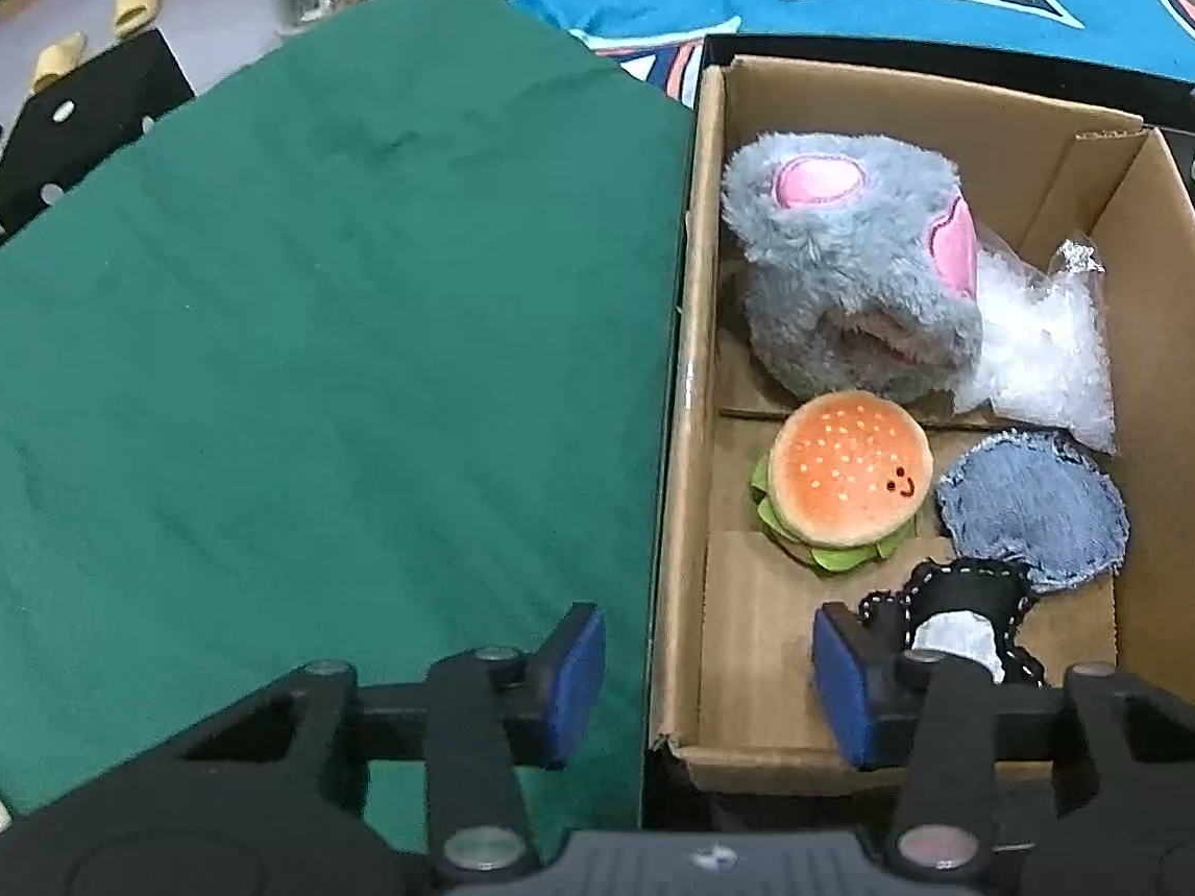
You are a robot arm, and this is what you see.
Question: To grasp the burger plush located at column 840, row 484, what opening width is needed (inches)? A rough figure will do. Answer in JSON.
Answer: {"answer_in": 2}

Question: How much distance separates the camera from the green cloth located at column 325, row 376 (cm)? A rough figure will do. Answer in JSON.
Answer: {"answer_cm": 30}

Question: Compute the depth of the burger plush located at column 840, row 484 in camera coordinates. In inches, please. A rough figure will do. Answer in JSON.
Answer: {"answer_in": 9}

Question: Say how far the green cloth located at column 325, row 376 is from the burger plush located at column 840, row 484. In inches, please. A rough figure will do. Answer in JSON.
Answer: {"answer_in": 9}

